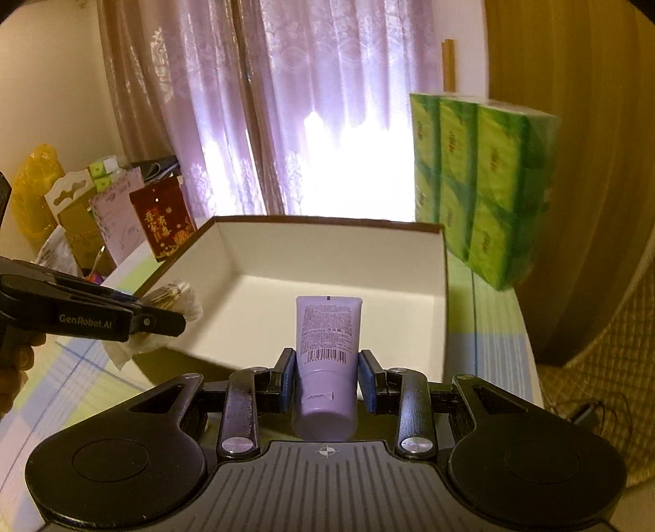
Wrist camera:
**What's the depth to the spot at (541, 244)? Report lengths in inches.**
21.3

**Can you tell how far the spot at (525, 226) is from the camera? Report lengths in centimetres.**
34.5

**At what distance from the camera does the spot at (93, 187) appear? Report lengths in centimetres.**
115.4

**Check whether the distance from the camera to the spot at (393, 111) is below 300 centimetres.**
Yes

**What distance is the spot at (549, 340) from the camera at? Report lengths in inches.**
27.2

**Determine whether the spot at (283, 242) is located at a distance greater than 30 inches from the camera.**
No

